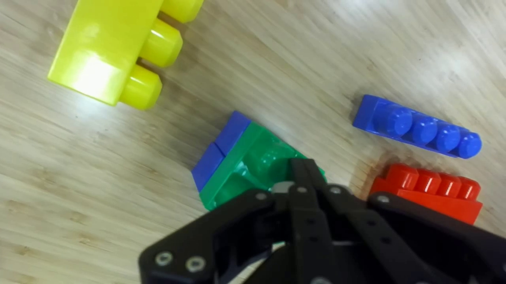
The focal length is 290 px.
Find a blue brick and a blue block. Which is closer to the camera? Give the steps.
Blue brick: at (238, 123), depth: about 20.4 cm
Blue block: at (387, 119), depth: about 24.4 cm
Compare the depths: 20.4 < 24.4
Closer to the camera: blue brick
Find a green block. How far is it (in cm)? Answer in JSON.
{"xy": [253, 168], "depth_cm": 17.9}
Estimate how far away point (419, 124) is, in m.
0.25
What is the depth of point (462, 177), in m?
0.33
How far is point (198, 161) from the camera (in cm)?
23.7
